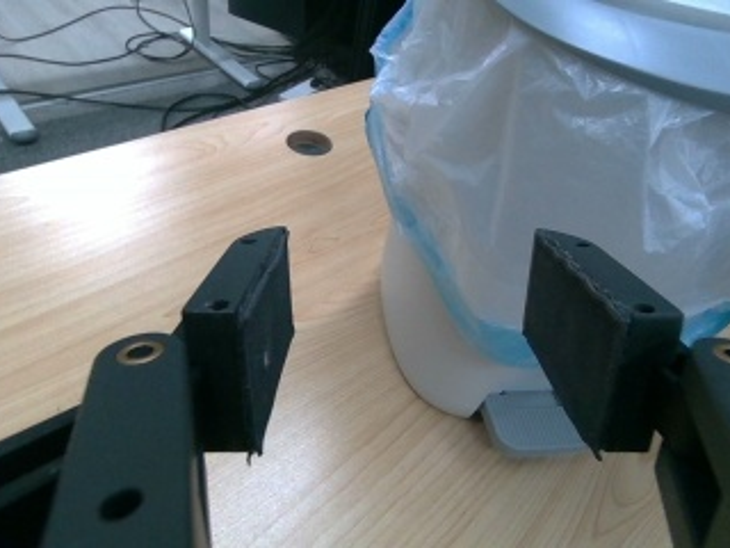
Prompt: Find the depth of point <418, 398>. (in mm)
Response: 337 mm.

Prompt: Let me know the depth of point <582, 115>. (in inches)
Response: 6.2 in.

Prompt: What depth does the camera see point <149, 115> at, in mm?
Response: 1643 mm.

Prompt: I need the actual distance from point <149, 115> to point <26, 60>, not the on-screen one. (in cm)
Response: 53.4 cm.

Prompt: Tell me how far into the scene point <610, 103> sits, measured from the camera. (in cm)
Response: 15.4 cm.

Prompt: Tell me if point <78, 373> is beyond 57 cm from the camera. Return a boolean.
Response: False

